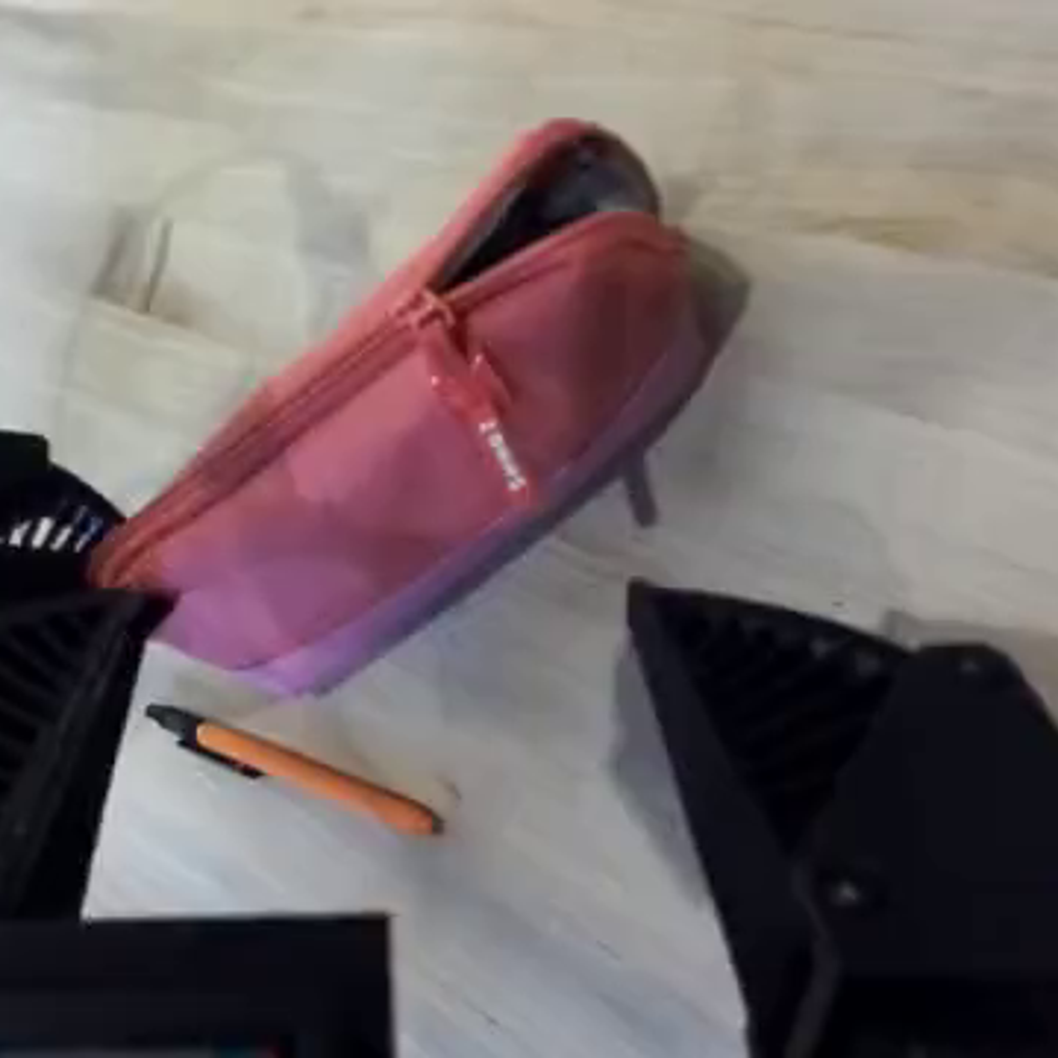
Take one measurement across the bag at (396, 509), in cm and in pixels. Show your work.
Real span ≈ 20.6 cm
Opposite edges: (227, 669), (687, 235)
Apparent span = √((687 − 227)² + (669 − 235)²) = 632 px
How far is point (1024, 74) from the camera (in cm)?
29.9
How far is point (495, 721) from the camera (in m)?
0.370
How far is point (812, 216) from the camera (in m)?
0.328
